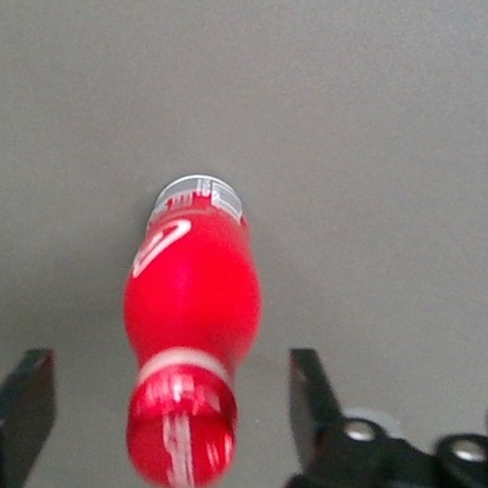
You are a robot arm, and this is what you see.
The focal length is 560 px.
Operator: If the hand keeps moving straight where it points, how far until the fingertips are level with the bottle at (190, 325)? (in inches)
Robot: 0.3in
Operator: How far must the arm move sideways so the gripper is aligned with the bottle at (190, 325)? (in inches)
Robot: 0.3in right
